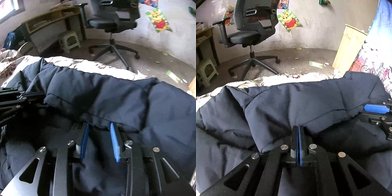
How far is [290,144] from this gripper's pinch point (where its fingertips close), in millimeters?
47

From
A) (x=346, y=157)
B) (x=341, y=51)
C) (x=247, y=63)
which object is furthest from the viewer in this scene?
(x=341, y=51)

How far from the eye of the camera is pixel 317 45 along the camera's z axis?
1.690 m

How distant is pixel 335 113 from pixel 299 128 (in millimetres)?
56

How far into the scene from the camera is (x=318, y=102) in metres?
0.128

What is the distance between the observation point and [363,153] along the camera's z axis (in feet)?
0.306

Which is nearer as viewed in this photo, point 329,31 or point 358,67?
point 358,67

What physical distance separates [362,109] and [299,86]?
132mm

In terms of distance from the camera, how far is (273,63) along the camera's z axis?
1.160 metres

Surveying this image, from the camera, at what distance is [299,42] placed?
5.026 feet

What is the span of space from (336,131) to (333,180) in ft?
0.327

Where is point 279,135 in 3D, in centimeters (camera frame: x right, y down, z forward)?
(-1.7, 4.3, 10.3)

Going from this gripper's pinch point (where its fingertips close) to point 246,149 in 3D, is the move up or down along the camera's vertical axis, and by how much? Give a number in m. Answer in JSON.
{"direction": "down", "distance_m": 0.023}

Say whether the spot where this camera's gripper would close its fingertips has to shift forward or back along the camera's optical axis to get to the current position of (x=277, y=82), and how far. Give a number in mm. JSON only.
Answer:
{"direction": "forward", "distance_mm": 131}

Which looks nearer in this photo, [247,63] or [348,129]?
[348,129]

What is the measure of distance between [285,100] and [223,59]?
1.727 meters

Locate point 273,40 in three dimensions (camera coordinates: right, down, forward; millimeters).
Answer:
(-360, -986, 1356)

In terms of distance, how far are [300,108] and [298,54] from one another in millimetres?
1469

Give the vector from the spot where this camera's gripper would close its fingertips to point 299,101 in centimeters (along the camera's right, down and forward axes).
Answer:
(0.4, -3.9, 0.3)

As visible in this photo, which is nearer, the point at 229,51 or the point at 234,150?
the point at 234,150

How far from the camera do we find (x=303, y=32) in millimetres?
1397

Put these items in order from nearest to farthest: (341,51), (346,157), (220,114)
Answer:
(346,157)
(220,114)
(341,51)

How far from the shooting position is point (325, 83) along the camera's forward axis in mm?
167

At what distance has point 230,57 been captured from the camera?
1216mm

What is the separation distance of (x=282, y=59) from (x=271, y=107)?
4.091 ft

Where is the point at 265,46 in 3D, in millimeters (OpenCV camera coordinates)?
(-496, -892, 1394)

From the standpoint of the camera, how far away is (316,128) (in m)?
0.113
